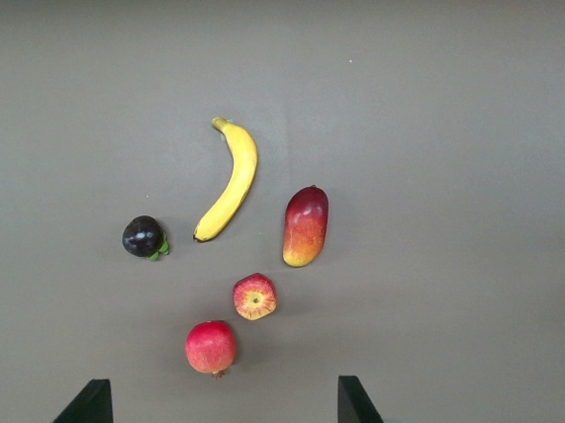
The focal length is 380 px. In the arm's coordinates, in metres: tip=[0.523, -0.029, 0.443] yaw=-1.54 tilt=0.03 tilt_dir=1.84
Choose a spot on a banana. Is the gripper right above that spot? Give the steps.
Banana: at (214, 221)
Going straight down, the gripper lands at: (254, 253)
Offset right in the picture ≈ -0.057 m
Offset up in the picture ≈ 0.054 m
Picture right, in the arm's axes = (cos(yaw), sin(yaw)) = (cos(-1.54), sin(-1.54)) = (0.031, -1.000)
Picture up, in the arm's axes = (-sin(yaw), cos(yaw)) = (1.000, 0.031)
Move = offset right × picture right + offset up × picture up = -0.057 × (0.031, -1.000) + 0.054 × (1.000, 0.031) = (0.052, 0.059) m
Target = tip + move = (0.523, -0.029) + (0.052, 0.059) = (0.575, 0.030) m
Distance to move = √(0.052² + 0.059²) = 0.079 m
Lined up (within 0.02 m)? 0.079 ≥ 0.02, so no
